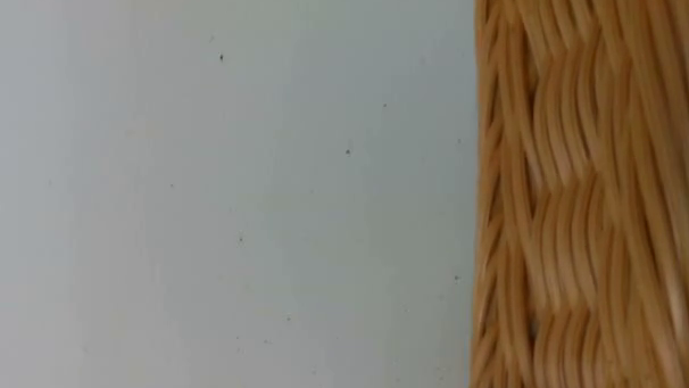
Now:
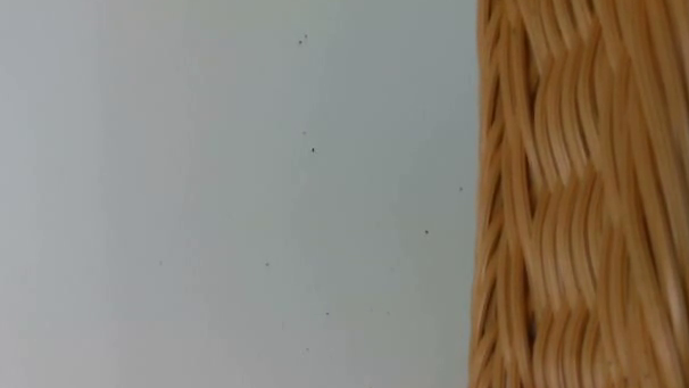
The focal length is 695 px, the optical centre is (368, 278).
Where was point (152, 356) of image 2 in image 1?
[51, 278]
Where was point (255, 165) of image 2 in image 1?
[162, 70]
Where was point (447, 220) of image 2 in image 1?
[375, 135]
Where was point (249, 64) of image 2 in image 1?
out of view
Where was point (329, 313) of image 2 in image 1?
[248, 232]
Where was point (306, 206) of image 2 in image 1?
[220, 117]
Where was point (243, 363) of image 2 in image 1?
[154, 285]
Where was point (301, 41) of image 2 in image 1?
out of view
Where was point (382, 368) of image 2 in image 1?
[306, 290]
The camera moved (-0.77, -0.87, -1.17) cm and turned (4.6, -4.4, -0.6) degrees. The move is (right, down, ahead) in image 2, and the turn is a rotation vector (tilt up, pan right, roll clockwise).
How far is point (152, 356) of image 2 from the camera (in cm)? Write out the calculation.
In image 1: (51, 278)
Lens distortion: small
Corrected for the turn = (51, 278) rotated by (-4.6, 4.4, 0.6) degrees = (112, 330)
Parallax in x = 112 - 152 = -40 px
Pixels from centre = 112 - 368 = -256 px
Depth = (focal length * move right - pixels from centre * move ahead) / parallax = (695 * (-0.77) - (-256) * (-1.17)) / (-40) = (-535.15 - 299.52) / (-40) = -834.67 / (-40) = 20.9 cm
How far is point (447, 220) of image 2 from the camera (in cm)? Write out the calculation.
In image 1: (375, 135)
Lens distortion: small
Corrected for the turn = (375, 135) rotated by (-4.6, 4.4, 0.6) degrees = (429, 192)
Parallax in y = 192 - 220 = -28 px
Pixels from centre = 192 - 278 = -86 px
Depth = (focal length * move down - pixels from centre * move ahead) / parallax = (695 * (-0.87) - (-86) * (-1.17)) / (-28) = (-604.65 - 100.62) / (-28) = -705.27 / (-28) = 25.2 cm
